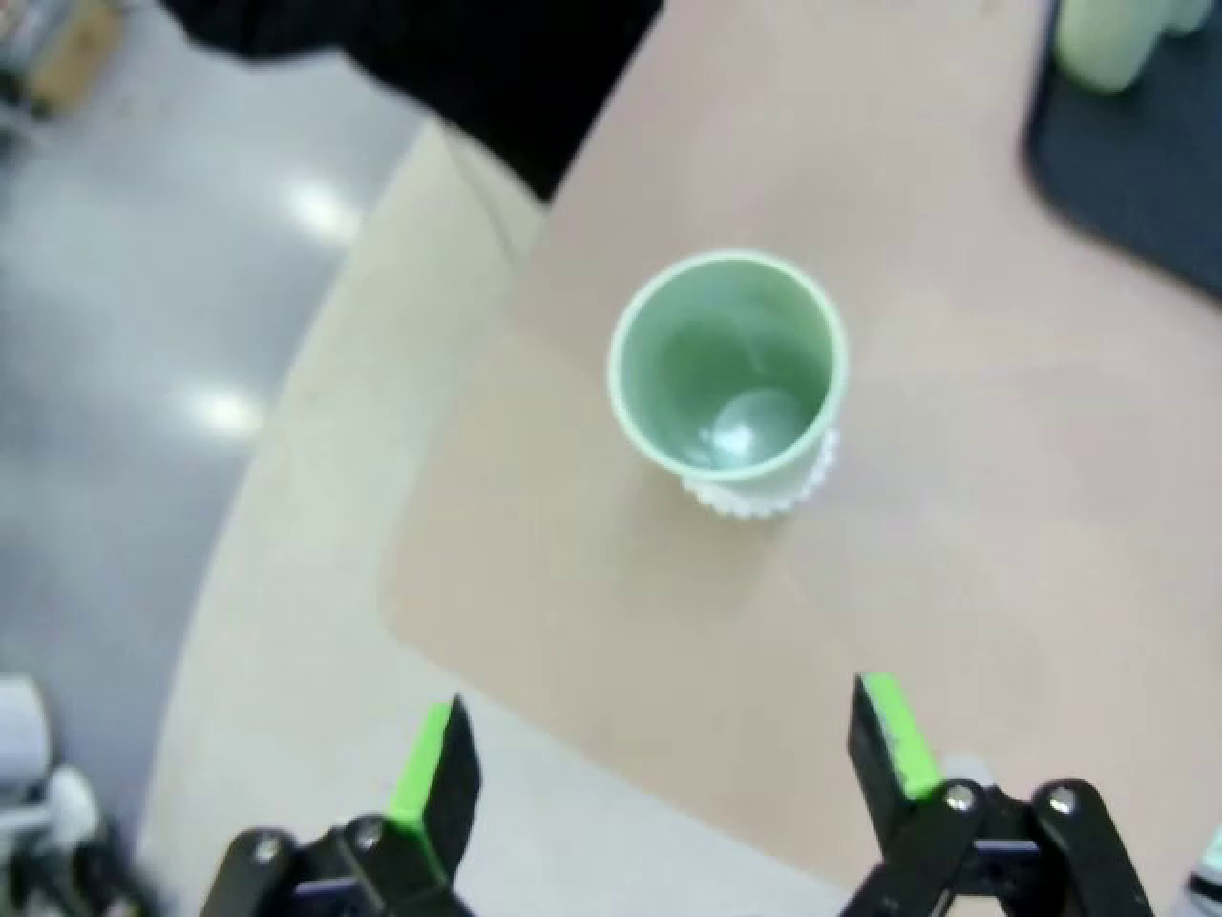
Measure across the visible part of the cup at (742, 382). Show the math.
True size ≈ 8.8 cm
Endpoints: (611, 351), (838, 405)
Size in pixels = sqrt((838 - 611)^2 + (405 - 351)^2) = 233 px
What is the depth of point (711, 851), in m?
1.122
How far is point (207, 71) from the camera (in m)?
2.017
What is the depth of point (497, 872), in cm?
123.3
